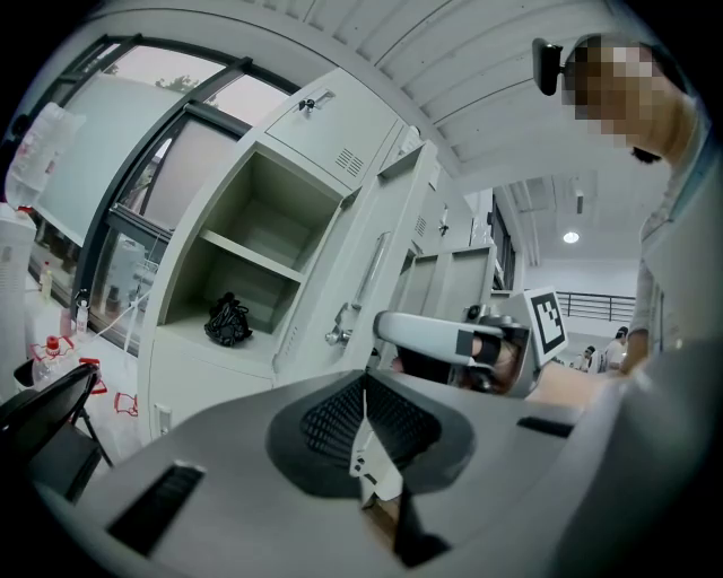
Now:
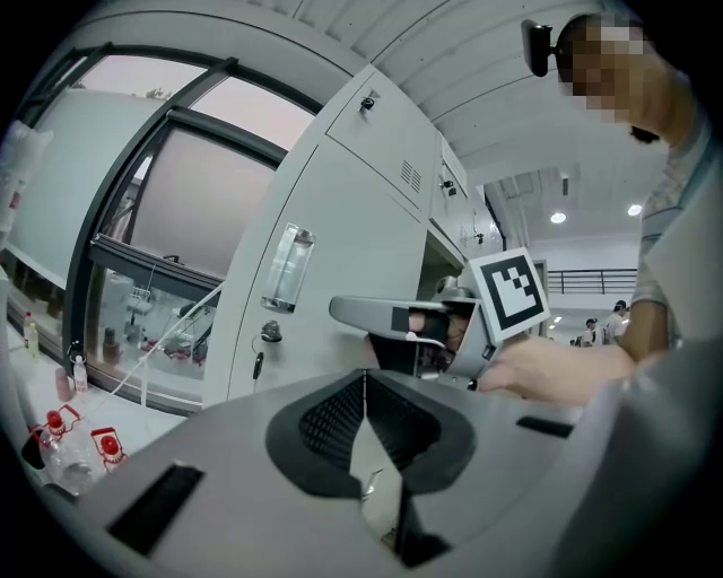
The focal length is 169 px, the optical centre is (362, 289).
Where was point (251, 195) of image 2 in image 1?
hidden
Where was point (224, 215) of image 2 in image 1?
hidden
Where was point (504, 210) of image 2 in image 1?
[516, 224]
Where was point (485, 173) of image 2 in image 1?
[485, 178]
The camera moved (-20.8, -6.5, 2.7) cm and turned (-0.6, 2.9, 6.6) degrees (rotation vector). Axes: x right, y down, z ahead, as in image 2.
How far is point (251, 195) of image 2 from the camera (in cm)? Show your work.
Match in image 1: hidden, so can't triangulate
Depth by eye: about 74.8 cm
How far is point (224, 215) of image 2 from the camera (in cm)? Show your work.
Match in image 1: hidden, so can't triangulate
Depth by eye: about 68.2 cm
